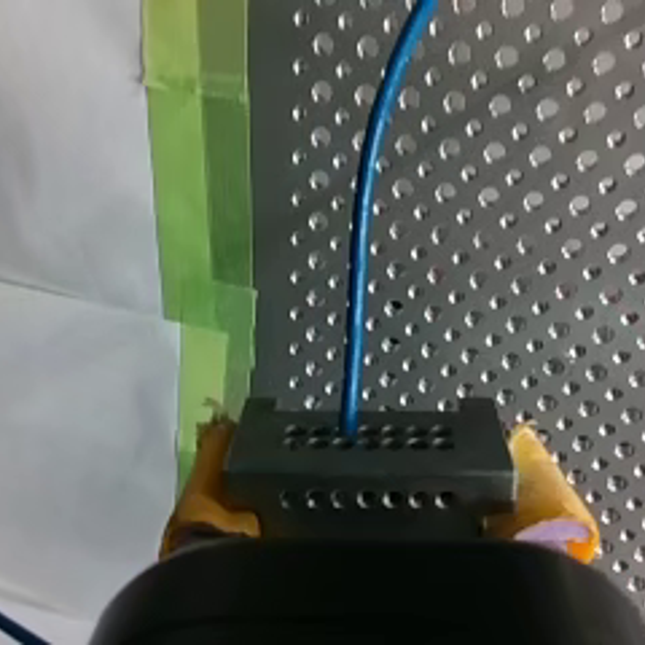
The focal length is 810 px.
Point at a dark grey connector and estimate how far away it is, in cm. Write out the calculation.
Location: (369, 447)
Opposite edges: (227, 468), (511, 468)
Span in the image = 511 - 227 = 284 px
Real span ≈ 4.1 cm
Depth = focal length · real span / span in the image = 810 · 4.1 / 284 = 11.7 cm
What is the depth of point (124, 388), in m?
0.46
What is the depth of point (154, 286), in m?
0.42
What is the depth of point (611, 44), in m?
0.33
